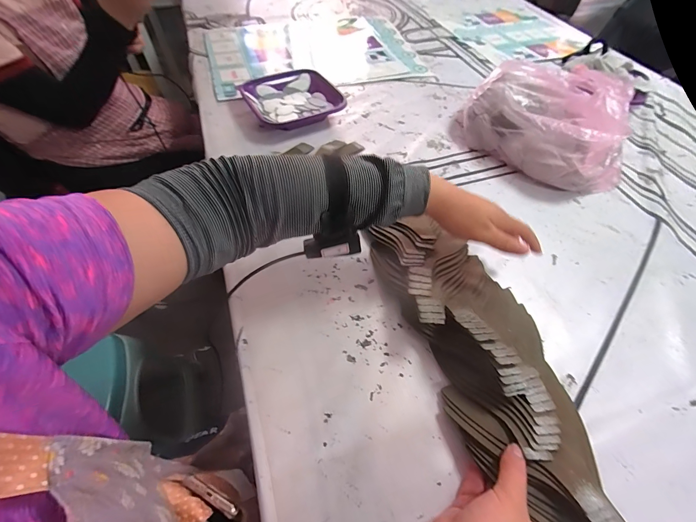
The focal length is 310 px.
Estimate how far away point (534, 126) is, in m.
0.53
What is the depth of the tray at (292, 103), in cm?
65.9
